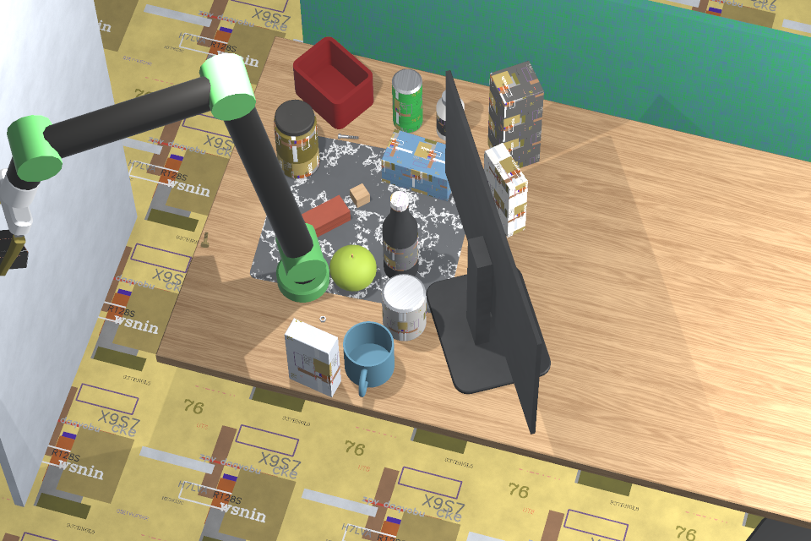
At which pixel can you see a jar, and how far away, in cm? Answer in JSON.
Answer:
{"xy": [296, 139], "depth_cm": 446.6}

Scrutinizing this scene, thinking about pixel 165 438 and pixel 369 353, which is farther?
pixel 165 438

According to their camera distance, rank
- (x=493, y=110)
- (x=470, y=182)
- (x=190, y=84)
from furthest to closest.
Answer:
(x=493, y=110)
(x=470, y=182)
(x=190, y=84)

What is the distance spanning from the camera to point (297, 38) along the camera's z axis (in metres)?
5.740

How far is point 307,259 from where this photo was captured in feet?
14.290

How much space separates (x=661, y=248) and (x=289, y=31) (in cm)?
150.4

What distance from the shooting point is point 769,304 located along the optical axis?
4.453 metres

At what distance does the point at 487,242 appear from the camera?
418.6 cm

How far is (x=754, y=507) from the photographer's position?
4273 mm

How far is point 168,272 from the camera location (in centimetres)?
545.8

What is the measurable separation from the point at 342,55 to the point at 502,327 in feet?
2.190

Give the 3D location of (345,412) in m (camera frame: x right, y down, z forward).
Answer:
(-0.121, 0.289, 5.295)

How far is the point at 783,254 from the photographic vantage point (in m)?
4.501

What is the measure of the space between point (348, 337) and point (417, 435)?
3.091 ft

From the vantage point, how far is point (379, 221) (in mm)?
4542

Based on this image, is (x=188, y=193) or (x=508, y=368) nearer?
(x=508, y=368)

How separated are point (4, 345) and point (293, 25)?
1270mm

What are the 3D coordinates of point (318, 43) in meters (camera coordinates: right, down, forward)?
(-0.154, -0.403, 4.624)
